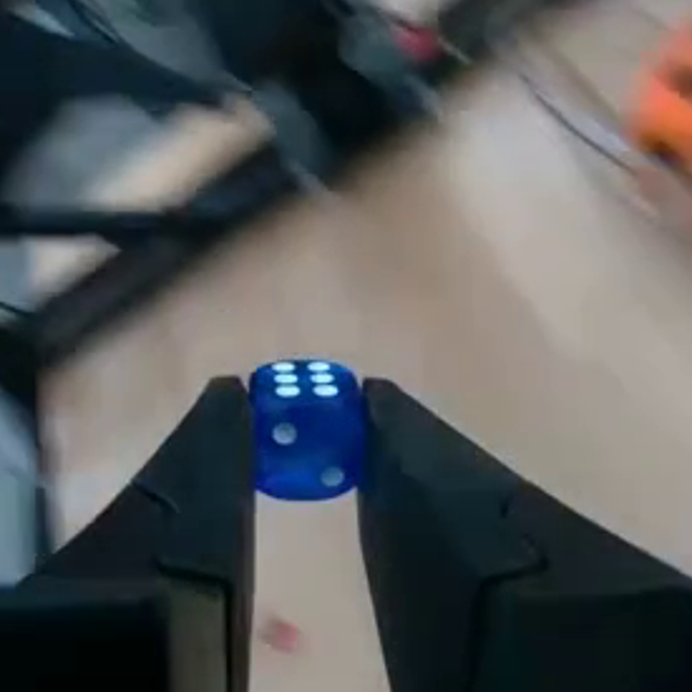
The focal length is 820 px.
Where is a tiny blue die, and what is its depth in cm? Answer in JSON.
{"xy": [305, 434], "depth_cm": 9.9}
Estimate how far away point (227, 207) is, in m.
0.65
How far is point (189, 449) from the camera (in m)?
0.08
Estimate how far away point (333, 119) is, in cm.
61.1
